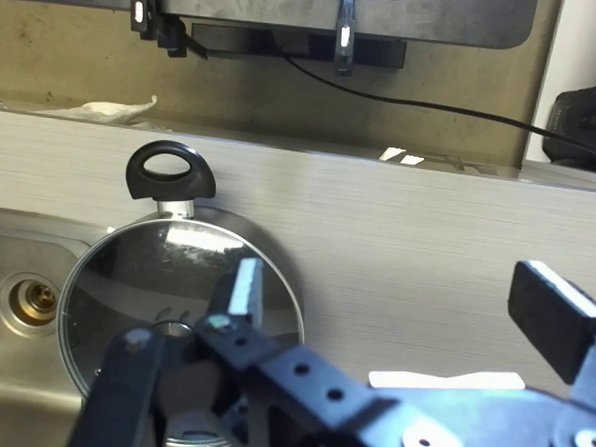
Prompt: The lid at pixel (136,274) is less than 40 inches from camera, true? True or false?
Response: True

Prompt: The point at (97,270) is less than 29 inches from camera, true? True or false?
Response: True

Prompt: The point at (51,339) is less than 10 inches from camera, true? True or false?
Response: False

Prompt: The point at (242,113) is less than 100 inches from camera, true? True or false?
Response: True

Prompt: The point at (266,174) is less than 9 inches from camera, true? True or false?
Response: False

